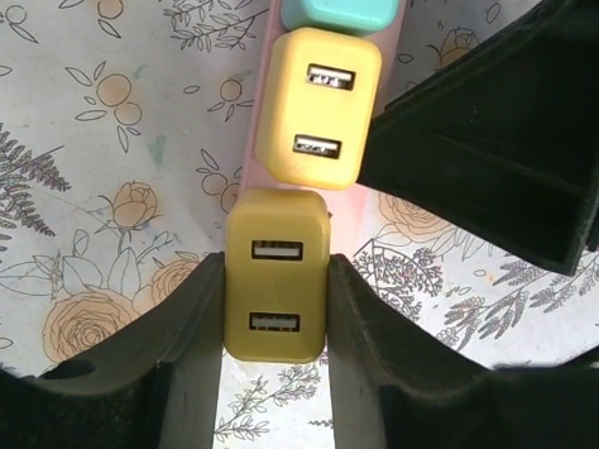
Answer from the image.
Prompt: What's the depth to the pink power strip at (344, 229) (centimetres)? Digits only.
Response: 19.4

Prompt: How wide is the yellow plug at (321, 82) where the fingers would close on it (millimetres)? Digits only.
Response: 28

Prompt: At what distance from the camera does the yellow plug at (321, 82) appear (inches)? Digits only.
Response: 5.4

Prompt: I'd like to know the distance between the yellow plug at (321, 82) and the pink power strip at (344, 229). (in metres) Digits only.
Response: 0.070

